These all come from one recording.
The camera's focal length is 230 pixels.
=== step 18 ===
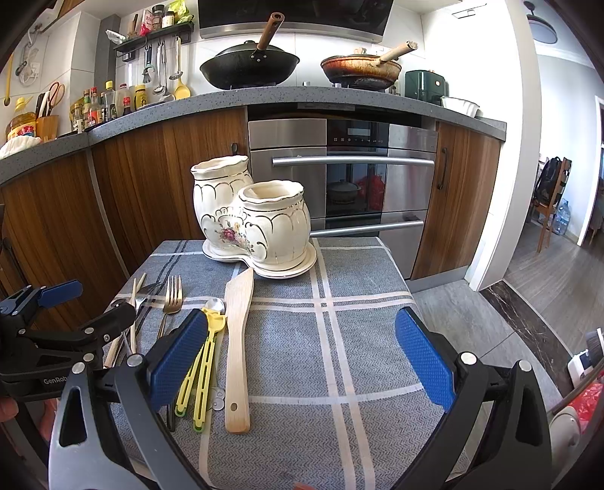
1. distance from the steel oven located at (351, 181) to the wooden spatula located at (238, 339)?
~54.8 centimeters
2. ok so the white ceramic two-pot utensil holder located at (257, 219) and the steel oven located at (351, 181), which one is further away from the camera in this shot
the steel oven
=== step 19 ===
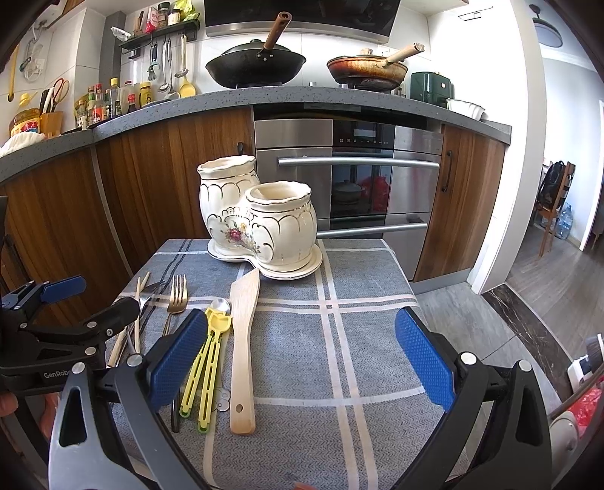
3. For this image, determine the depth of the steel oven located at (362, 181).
~63.3 centimeters
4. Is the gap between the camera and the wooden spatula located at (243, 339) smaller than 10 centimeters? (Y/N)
N
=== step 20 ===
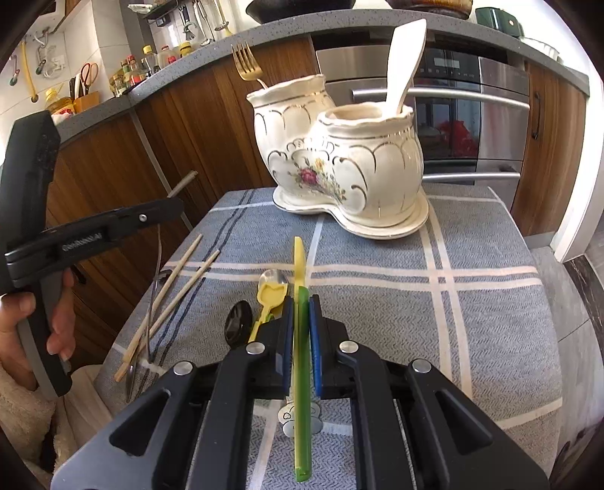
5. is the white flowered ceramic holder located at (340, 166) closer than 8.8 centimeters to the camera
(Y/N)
N
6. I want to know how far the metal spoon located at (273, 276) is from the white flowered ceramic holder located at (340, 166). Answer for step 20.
~11.0 centimeters
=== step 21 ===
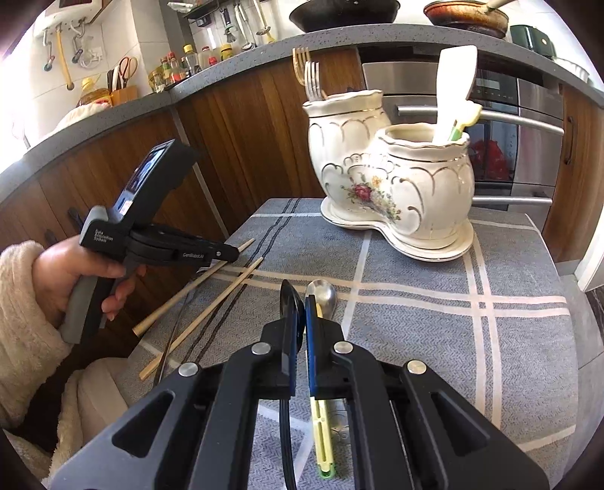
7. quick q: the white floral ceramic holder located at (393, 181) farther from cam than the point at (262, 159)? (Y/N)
N
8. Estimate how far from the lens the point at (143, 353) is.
~19.0 centimeters
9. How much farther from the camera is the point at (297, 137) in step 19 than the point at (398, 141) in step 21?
39.3 centimeters
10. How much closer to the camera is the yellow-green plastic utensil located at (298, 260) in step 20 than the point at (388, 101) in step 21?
24.2 centimeters
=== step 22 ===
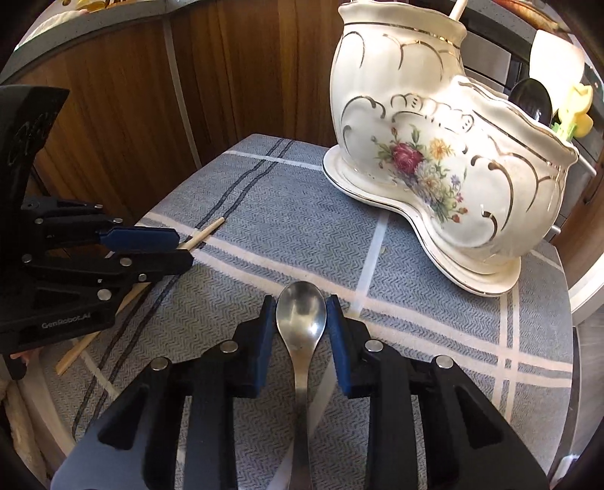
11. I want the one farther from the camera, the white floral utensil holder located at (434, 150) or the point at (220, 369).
the white floral utensil holder located at (434, 150)
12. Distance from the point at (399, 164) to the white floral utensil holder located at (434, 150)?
~2.7 centimeters
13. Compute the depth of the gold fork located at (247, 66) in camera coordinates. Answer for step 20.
~20.9 centimeters
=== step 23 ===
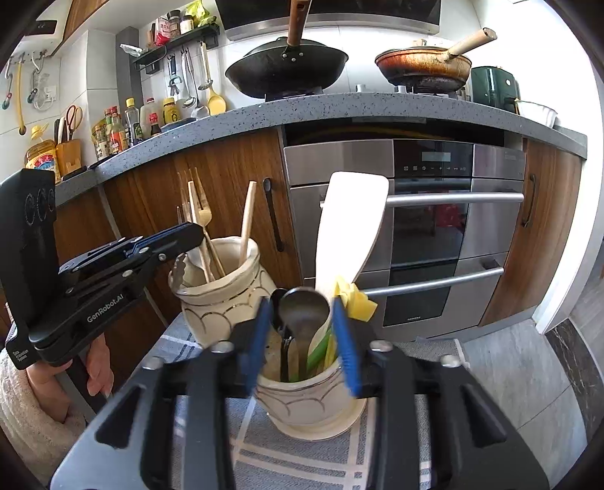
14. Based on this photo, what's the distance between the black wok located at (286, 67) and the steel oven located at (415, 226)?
~46.7 centimeters
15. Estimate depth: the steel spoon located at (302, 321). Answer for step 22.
~11.4 centimeters
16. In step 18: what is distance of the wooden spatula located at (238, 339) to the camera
~21.3 centimeters
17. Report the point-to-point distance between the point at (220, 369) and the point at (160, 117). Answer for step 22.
~52.6 centimeters
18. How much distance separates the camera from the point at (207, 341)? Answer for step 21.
~19.3 centimeters
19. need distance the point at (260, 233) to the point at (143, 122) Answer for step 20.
~51.0 centimeters
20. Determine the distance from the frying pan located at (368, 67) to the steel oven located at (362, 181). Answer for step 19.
~43.3 centimeters
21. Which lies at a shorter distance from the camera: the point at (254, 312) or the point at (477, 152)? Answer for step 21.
the point at (254, 312)
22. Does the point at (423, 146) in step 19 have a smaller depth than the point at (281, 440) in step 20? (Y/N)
N
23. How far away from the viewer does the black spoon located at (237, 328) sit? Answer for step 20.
~17.0 centimeters
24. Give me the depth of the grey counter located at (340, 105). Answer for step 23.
~31.5 centimeters
